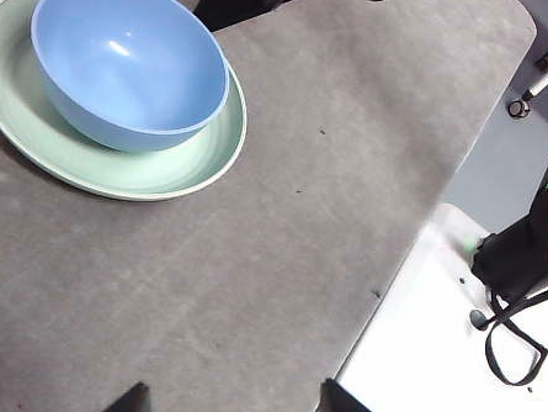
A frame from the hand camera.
(1) Compared with the blue bowl at (133, 68), is the green plate at (4, 68) further right or left in the photo?
Solution: left
(2) Considering only up and down in the image, which one takes the gripper toward the blue bowl at (133, 68)?
Solution: up
(3) For the gripper to avoid the green plate at (4, 68), is the correct image-space direction down or up?
Solution: down
